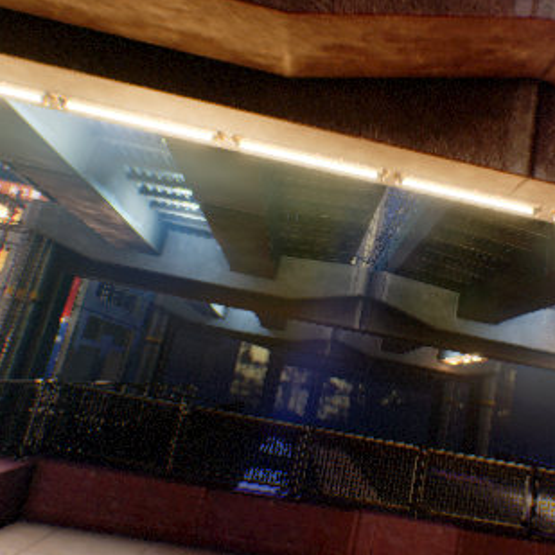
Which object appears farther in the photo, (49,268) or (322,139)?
(49,268)

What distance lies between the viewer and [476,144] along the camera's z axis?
7524mm

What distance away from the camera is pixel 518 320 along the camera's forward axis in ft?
89.8

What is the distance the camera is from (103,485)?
1081cm

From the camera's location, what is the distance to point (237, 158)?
44.9 ft

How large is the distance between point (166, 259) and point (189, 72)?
69.4 feet

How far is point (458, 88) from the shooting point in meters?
7.69

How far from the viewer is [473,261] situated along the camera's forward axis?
22.6 m

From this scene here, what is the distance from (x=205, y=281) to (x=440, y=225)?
1274cm

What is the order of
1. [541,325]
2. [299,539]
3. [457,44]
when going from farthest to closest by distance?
[541,325]
[299,539]
[457,44]

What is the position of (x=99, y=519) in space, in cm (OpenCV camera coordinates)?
(-281, 400, 1072)

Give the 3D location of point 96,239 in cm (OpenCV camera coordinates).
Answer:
(-805, -193, 2886)

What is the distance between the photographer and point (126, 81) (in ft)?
25.7

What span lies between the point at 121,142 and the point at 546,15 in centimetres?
1431

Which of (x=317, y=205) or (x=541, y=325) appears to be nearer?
(x=317, y=205)

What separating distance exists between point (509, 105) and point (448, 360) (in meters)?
46.0

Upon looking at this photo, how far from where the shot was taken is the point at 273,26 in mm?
6690

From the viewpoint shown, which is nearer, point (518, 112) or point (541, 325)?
point (518, 112)

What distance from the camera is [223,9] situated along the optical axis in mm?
6667

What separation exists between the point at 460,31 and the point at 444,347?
80.1 ft

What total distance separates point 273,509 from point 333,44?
787 centimetres

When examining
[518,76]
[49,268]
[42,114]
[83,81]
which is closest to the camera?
[518,76]

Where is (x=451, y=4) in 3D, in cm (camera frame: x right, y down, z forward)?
(207, -326, 635)
